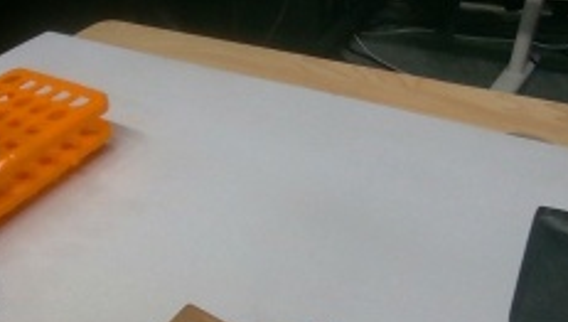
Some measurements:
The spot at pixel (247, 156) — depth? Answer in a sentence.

The camera is separated from the spot at pixel (247, 156) by 42.1 cm.

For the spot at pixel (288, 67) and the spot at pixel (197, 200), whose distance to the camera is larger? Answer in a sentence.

Comparing the spot at pixel (288, 67) with the spot at pixel (197, 200), the object at greater depth is the spot at pixel (288, 67).

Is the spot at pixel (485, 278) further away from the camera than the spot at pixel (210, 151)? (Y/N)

N

